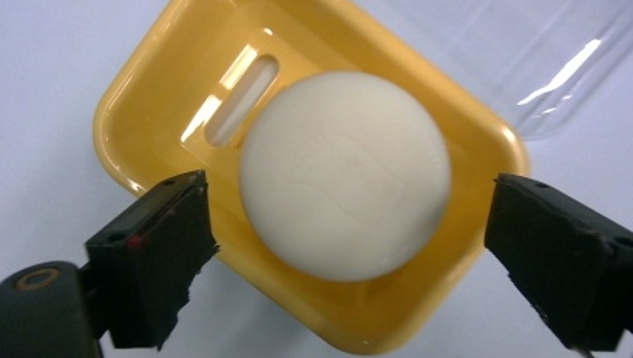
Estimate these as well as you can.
Give the pixel coordinates of the yellow soap dish. Write None for anything that's not in the picture. (145, 110)
What depth would a depth sensor at the camera report for pixel (460, 324)? [cm] 14.8
